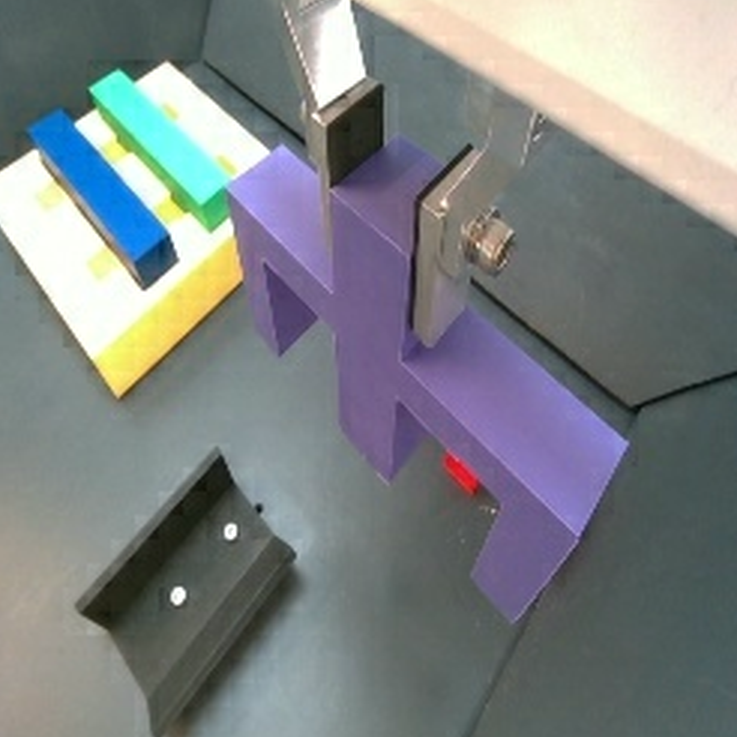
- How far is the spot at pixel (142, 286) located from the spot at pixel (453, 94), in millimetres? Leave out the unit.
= 332
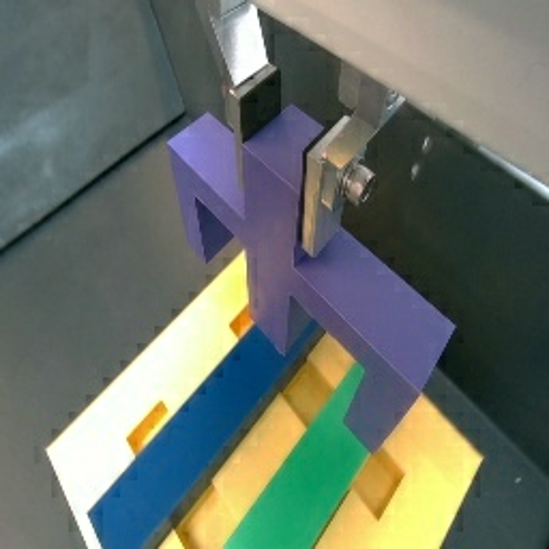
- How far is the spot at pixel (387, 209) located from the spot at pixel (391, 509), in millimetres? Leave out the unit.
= 190
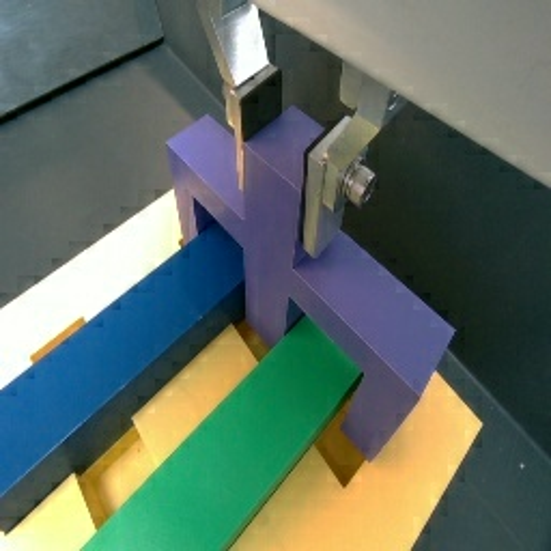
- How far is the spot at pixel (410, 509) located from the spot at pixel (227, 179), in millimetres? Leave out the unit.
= 157
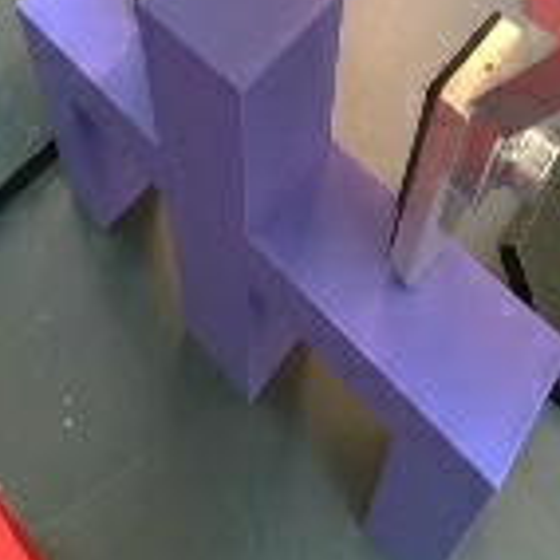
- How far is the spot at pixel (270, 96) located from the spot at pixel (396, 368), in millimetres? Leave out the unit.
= 48
